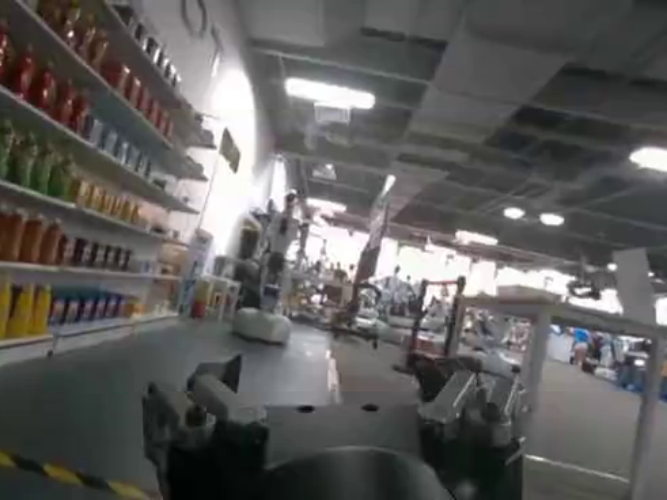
Give the depth of the spot at pixel (533, 53) relative to the camera. In metres, please. Digits only. 3.68
What's the camera's distance to the spot at pixel (261, 332) (metres)? Digits only. 4.16
Which has the lower depth value, the spot at pixel (654, 114) or the spot at pixel (160, 79)? spot at pixel (160, 79)
What is the depth value of the spot at pixel (492, 88) (metres)? Digits only. 4.36
How far from the camera would you say the spot at pixel (614, 103) is (metres)? Digits only. 4.31
